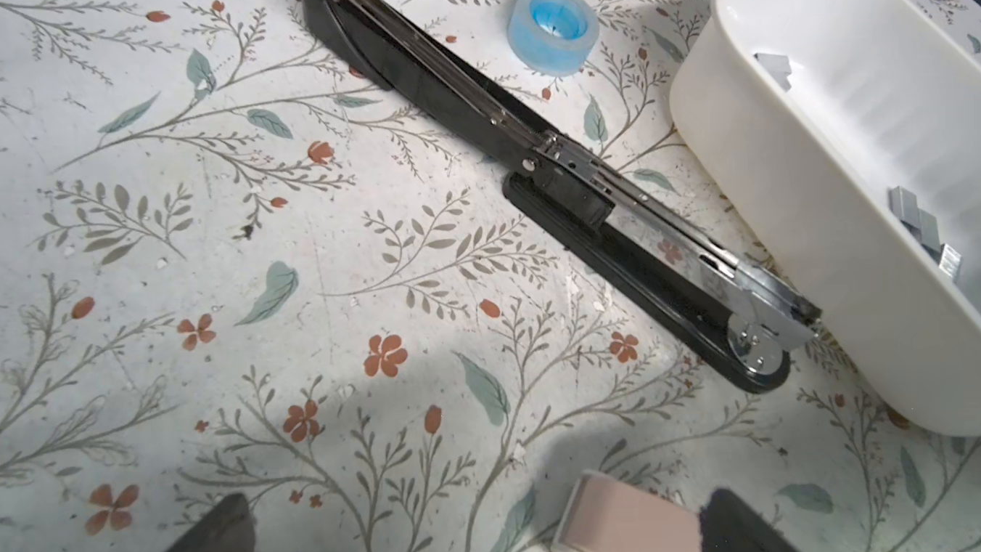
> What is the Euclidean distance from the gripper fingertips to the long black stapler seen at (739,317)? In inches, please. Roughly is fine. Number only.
7
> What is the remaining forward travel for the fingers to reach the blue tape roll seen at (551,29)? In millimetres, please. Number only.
253
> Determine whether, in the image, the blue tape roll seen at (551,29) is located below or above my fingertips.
above
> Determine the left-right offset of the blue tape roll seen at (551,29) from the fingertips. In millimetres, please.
48 to the right
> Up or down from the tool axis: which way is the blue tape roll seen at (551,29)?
up
